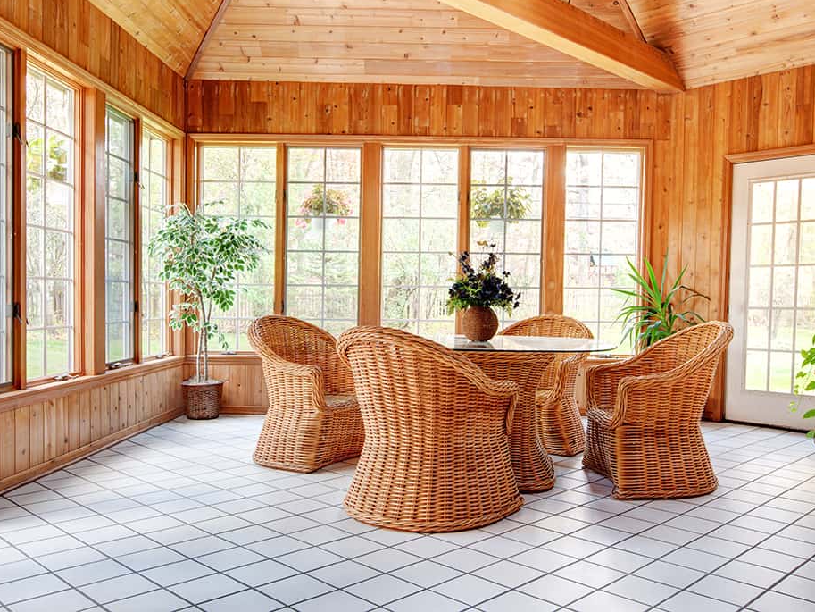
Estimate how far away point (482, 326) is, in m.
4.074
